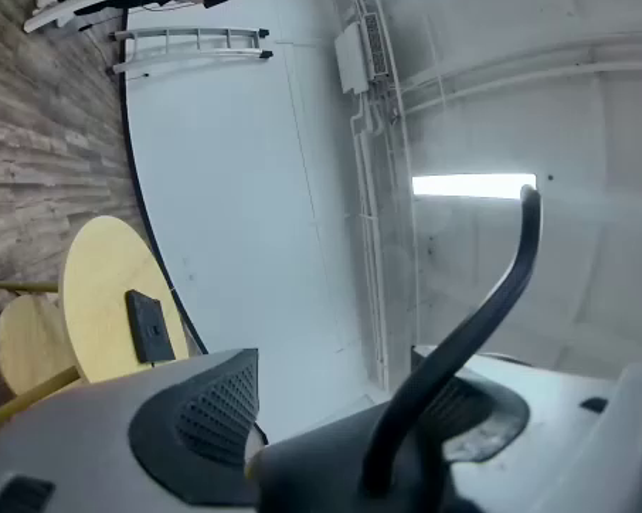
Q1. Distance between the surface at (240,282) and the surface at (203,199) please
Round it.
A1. 4ft

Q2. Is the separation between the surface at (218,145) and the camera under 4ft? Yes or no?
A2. no

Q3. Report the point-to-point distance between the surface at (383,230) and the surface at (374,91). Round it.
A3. 7ft

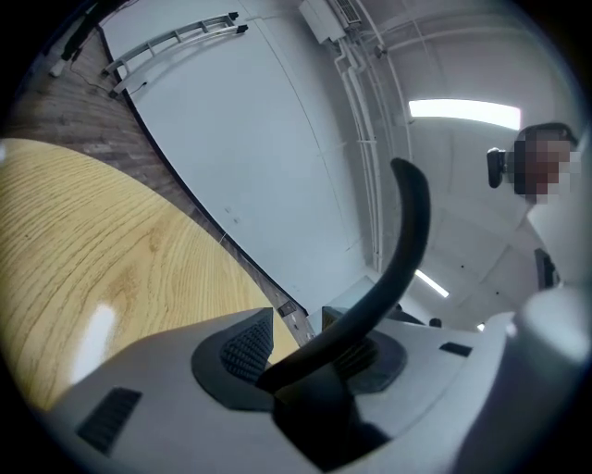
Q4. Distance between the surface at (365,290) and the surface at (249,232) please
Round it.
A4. 13ft

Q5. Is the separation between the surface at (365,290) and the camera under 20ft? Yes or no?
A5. yes

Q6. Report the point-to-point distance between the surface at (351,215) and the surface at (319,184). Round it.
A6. 4ft

